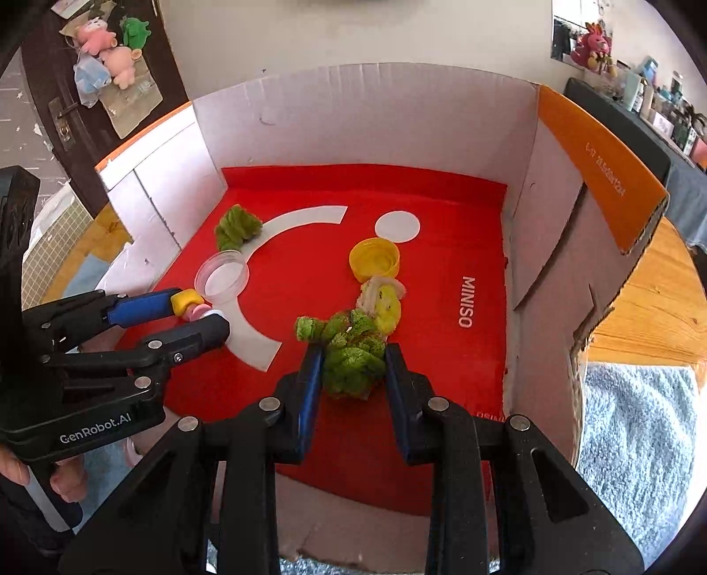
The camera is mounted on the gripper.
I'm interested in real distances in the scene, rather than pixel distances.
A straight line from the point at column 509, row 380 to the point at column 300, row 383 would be 0.100 m long.
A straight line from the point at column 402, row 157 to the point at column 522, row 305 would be 0.130 m long.
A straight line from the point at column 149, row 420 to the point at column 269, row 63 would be 1.362 m long.
